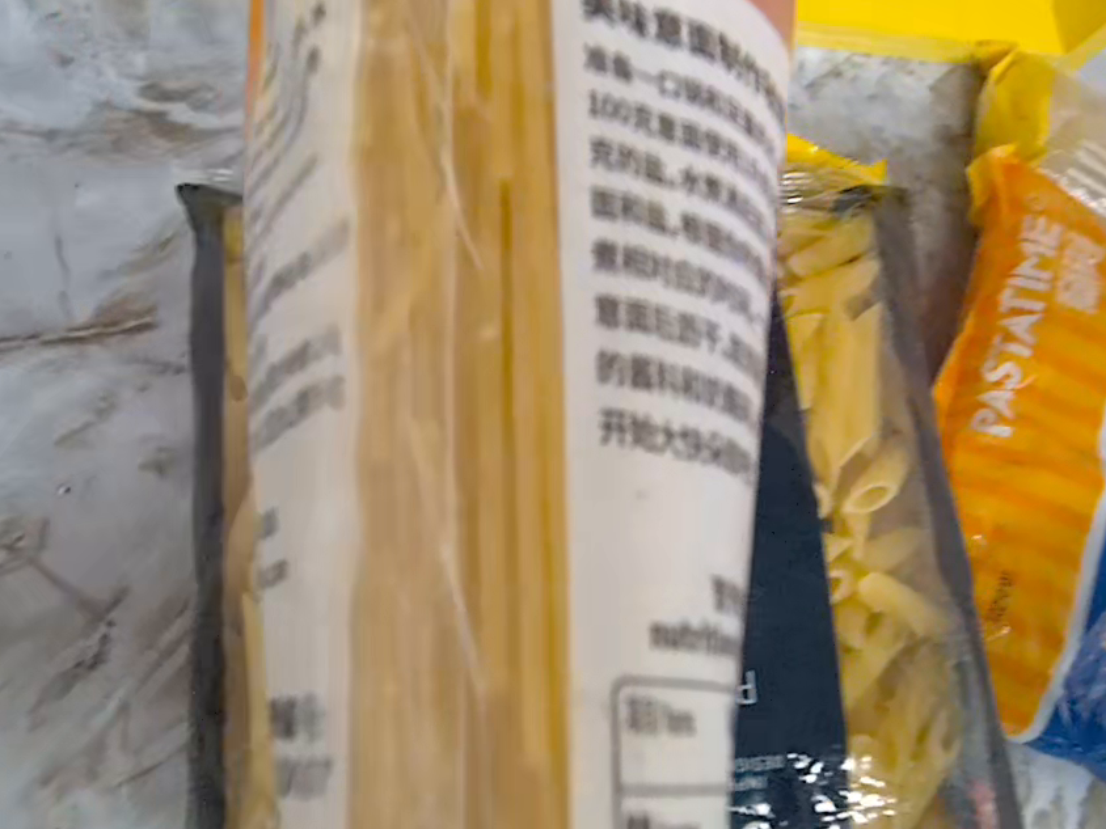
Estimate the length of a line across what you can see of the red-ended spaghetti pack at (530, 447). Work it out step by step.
True size ~ 4.2 cm
Edge pixels: (252, 447), (760, 447)
Size in pixels = 760 - 252 = 508 px
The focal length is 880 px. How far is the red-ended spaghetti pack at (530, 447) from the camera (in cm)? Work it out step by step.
Distance from the camera = focal length * true size / size in pixels = 880 * 4.2 / 508 = 7.3 cm
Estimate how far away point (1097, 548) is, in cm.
27.9
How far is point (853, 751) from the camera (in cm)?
20.9
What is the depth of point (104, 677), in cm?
24.4
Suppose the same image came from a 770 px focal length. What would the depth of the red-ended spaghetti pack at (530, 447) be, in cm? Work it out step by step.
Distance from the camera = focal length * true size / size in pixels = 770 * 4.2 / 508 = 6.4 cm
